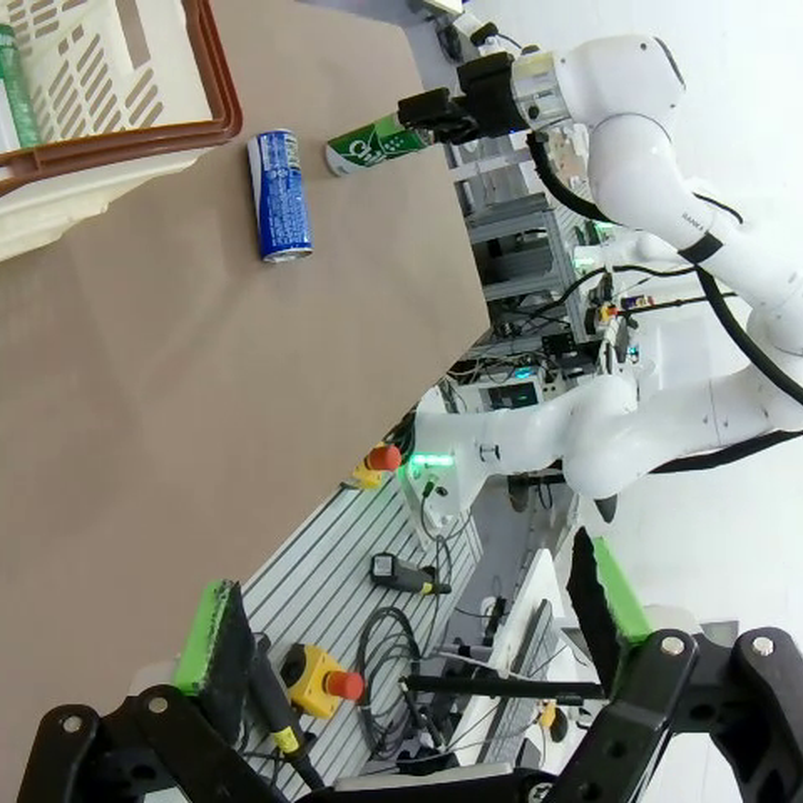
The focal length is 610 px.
Would turning the camera left reduce the error in centring the basket at column 131, row 84?
Yes.
On a centred gripper, which side is a bumper pad against the blue metal can at column 275, row 149 least needed, right or left?
Right.
Which way should the wrist camera pan, right or left, to bring the blue metal can at column 275, row 149 to the middle of the image?
Left.
